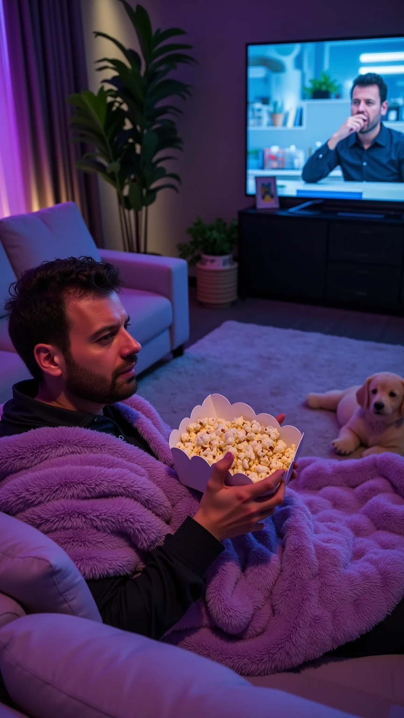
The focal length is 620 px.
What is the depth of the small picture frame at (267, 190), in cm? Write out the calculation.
Opposite edges: (267, 176), (267, 209)
Actual size ~ 23.6 cm
Size in the image = 209 - 176 = 33 px
Depth = focal length * actual size / size in the image = 620 * 23.6 / 33 = 443.4 cm
